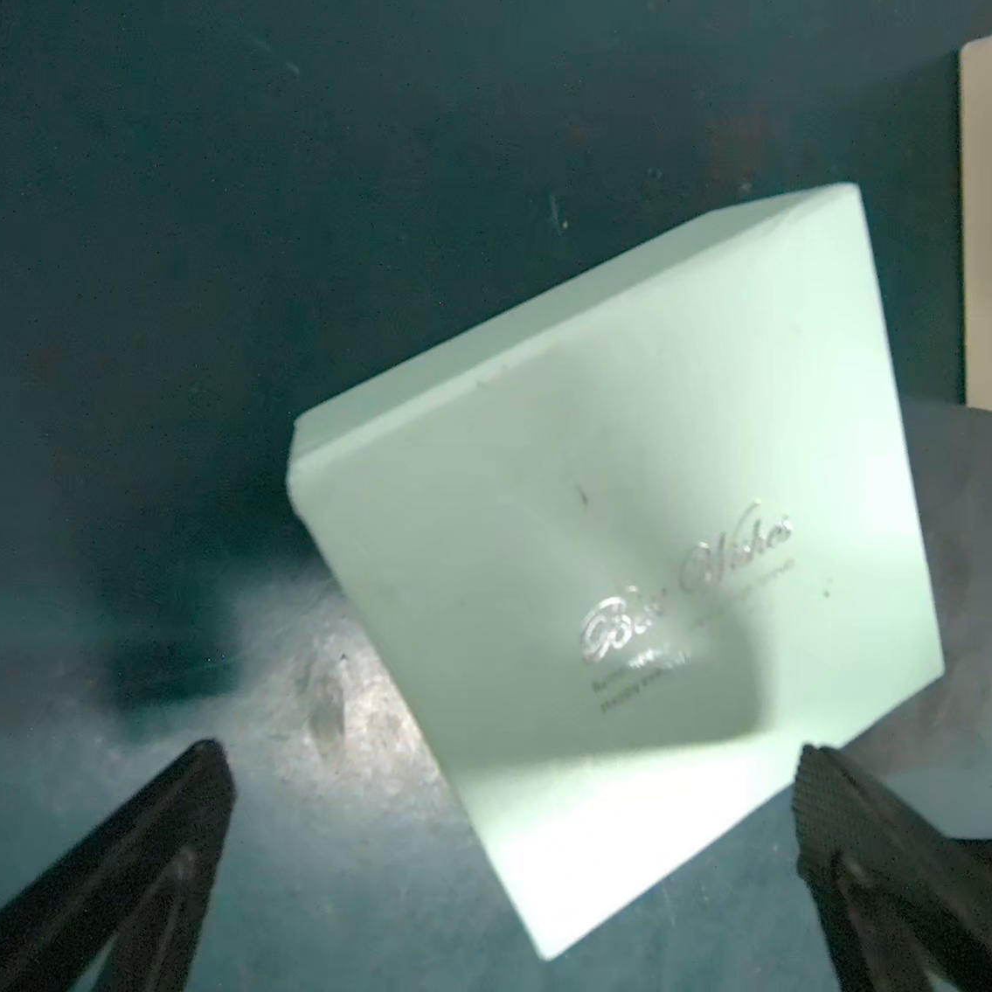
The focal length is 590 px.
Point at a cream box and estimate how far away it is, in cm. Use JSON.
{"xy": [607, 502], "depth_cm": 8.3}
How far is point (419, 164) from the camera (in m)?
0.100
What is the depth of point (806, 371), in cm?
9.0
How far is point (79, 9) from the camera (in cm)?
8.2
